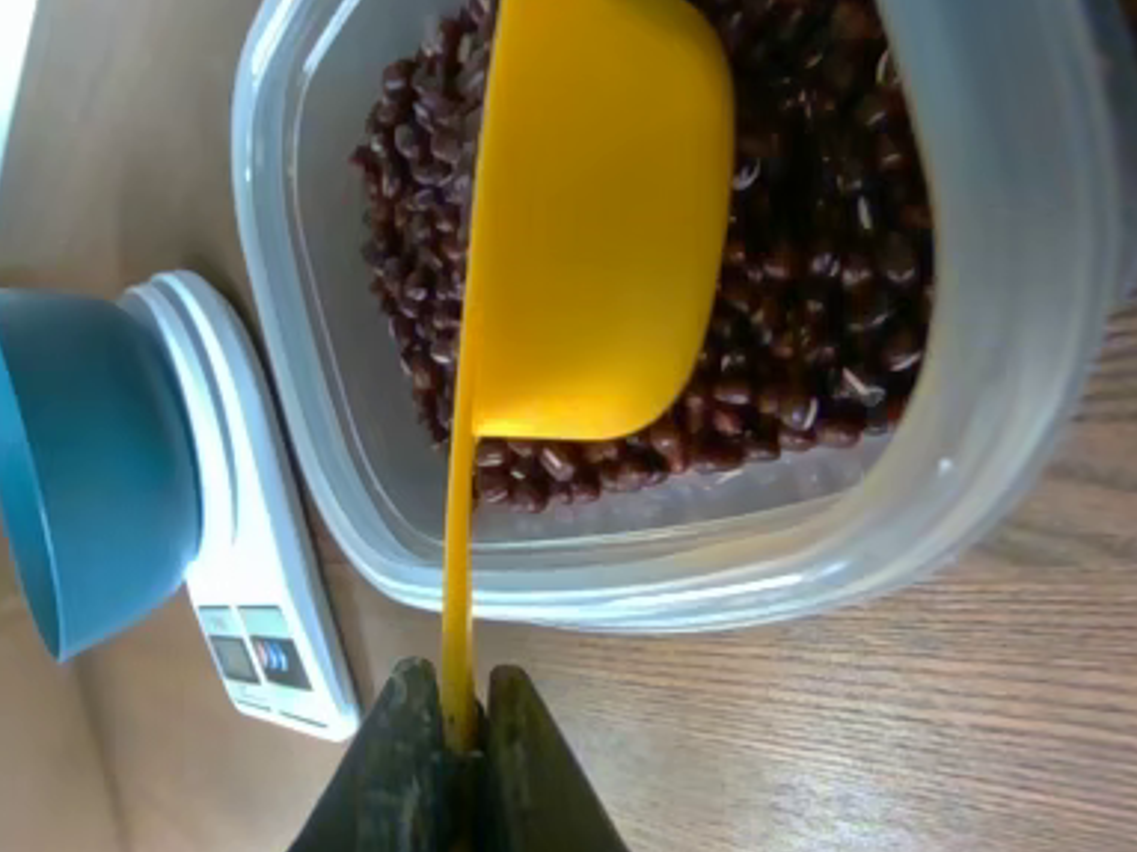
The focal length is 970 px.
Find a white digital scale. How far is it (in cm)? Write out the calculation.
Location: (256, 592)
Endpoints: (167, 273), (294, 727)
Span in pixels = sqrt((294 - 167)^2 + (727 - 273)^2) = 471 px
True span ≈ 21.6 cm
Distance = focal length * true span / span in pixels = 970 * 21.6 / 471 = 44.5 cm
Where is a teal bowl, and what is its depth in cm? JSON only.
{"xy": [84, 431], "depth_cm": 36.8}
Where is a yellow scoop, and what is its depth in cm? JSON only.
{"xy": [607, 146], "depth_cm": 11.7}
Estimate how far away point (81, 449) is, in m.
0.365
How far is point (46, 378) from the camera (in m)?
0.367
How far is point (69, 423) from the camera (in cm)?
36.5
